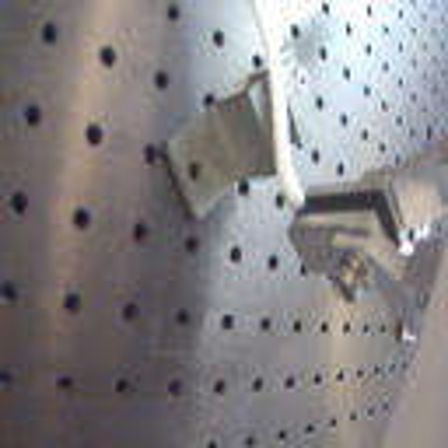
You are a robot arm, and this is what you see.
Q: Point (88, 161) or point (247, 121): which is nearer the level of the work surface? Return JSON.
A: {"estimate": "point (88, 161)"}
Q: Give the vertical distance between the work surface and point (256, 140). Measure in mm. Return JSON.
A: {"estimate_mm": 23}
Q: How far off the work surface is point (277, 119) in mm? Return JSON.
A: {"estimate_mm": 37}
